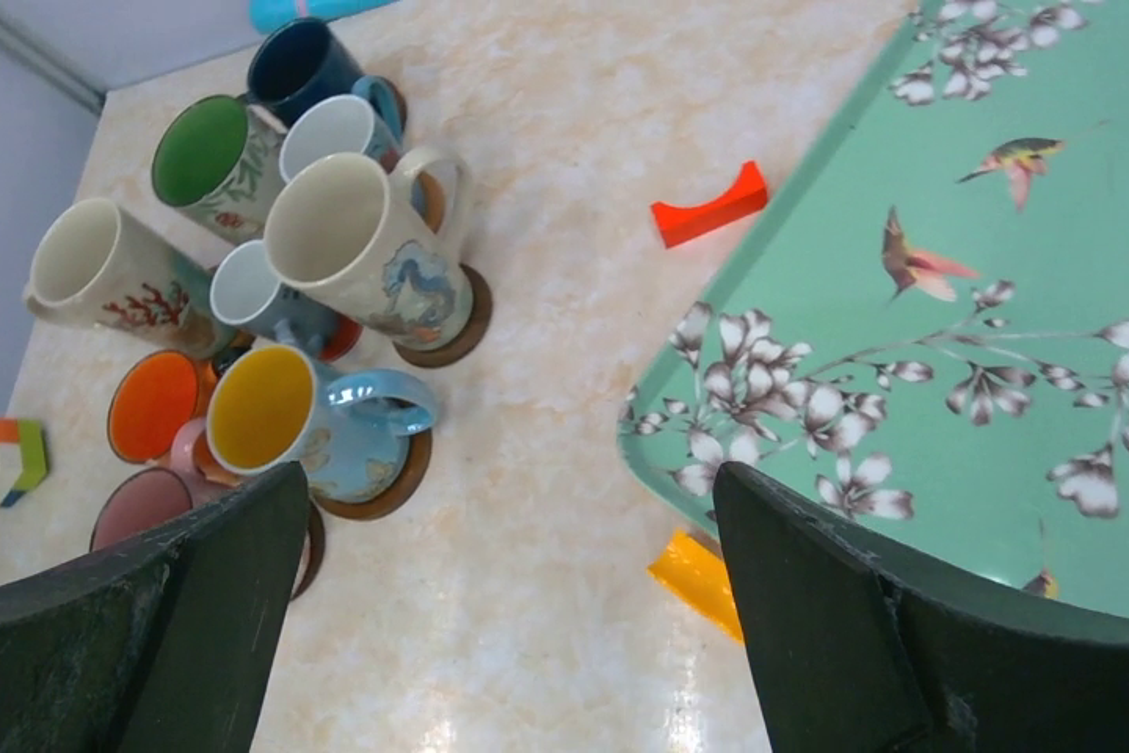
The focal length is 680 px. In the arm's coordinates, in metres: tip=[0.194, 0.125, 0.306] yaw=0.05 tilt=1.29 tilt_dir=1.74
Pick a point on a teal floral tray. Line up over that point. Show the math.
Teal floral tray: at (927, 353)
Going straight down, the gripper lands at: (703, 593)
Gap right in the image ≈ 0.142 m
Gap up in the image ≈ 0.131 m
Image right, in the arm's axes = (cos(yaw), sin(yaw)) = (cos(0.05), sin(0.05)) = (0.999, 0.050)
Image up, in the arm's axes = (-sin(yaw), cos(yaw)) = (-0.050, 0.999)
Move = gap right * image right + gap up * image up = 0.142 * (0.999, 0.050) + 0.131 * (-0.050, 0.999) = (0.135, 0.138) m
Target = tip + move = (0.194, 0.125) + (0.135, 0.138) = (0.329, 0.263) m
Length of the move = sqrt(0.135^2 + 0.138^2) = 0.193 m
Already lined up (within 0.02 m)? 0.193 >= 0.02, so no
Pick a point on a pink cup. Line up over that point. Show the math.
Pink cup: at (160, 493)
Going straight down, the gripper lands at: (703, 593)
Gap right in the image ≈ -0.318 m
Gap up in the image ≈ 0.063 m
Image right, in the arm's axes = (cos(yaw), sin(yaw)) = (cos(0.05), sin(0.05)) = (0.999, 0.050)
Image up, in the arm's axes = (-sin(yaw), cos(yaw)) = (-0.050, 0.999)
Move = gap right * image right + gap up * image up = -0.318 * (0.999, 0.050) + 0.063 * (-0.050, 0.999) = (-0.321, 0.047) m
Target = tip + move = (0.194, 0.125) + (-0.321, 0.047) = (-0.127, 0.172) m
Length of the move = sqrt((-0.321)^2 + 0.047^2) = 0.324 m
Already lined up (within 0.02 m)? 0.324 >= 0.02, so no
